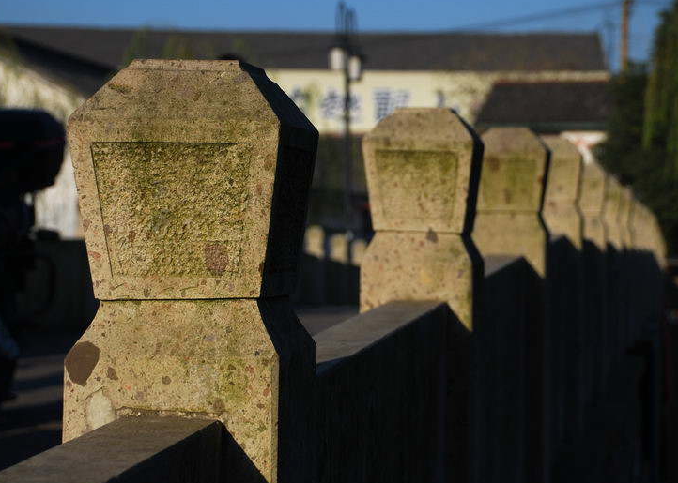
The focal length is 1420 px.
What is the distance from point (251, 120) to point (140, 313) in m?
0.47

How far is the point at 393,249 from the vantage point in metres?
5.70

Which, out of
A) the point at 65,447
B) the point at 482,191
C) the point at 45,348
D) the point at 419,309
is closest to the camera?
the point at 65,447

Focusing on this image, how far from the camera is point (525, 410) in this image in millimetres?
9000

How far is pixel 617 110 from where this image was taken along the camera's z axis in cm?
5368

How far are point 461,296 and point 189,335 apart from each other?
2.97m

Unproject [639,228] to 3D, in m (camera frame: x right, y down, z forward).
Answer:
(6.01, -0.26, 28.49)

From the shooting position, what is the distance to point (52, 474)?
232 centimetres

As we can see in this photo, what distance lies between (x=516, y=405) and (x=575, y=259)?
4.37 m

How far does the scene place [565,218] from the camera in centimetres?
1262

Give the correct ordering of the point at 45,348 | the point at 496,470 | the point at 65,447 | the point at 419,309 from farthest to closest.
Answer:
the point at 45,348 > the point at 496,470 > the point at 419,309 > the point at 65,447

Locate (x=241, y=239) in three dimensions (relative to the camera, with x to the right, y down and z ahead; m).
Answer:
(-0.19, 0.00, 2.85)

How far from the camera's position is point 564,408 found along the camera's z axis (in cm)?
1163

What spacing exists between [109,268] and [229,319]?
0.86 feet

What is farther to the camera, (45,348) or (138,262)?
(45,348)

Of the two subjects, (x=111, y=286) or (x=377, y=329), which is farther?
(x=377, y=329)

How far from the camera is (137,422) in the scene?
2783mm

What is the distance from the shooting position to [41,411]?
869 centimetres

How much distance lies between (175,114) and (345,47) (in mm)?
24356

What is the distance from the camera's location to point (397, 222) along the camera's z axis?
5.73 m

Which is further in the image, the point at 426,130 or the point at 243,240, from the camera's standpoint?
the point at 426,130

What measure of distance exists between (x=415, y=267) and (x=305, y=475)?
2.53 m

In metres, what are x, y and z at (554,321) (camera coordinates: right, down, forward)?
(1.56, 0.58, 10.30)
